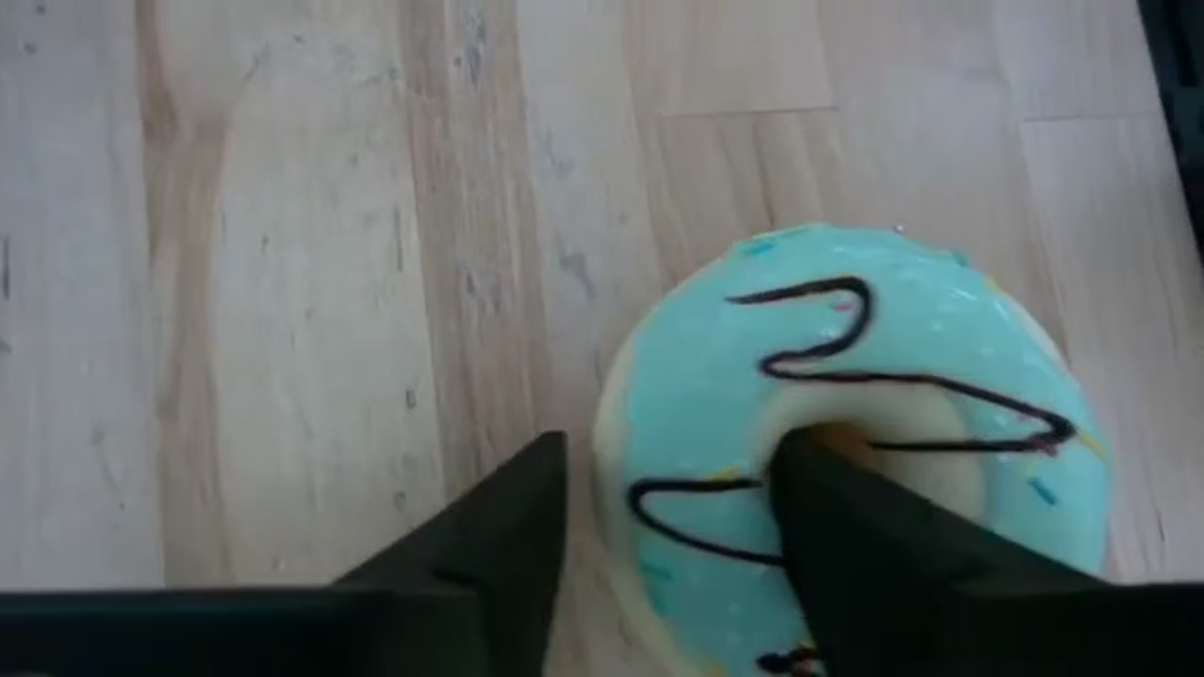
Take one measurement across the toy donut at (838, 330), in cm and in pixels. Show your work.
True size ≈ 7.9 cm
Edges: (603, 518), (1060, 355)
Size in the image = sqrt((1060 - 603)^2 + (518 - 355)^2) = 485 px
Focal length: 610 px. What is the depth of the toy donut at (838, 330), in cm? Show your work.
Distance = focal length * true size / size in the image = 610 * 7.9 / 485 = 9.9 cm
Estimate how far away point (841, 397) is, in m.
0.092
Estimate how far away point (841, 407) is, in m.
0.093
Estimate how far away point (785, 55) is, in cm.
13.0
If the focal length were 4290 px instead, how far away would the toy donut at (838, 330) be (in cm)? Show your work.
Distance = focal length * true size / size in the image = 4290 * 7.9 / 485 = 69.9 cm
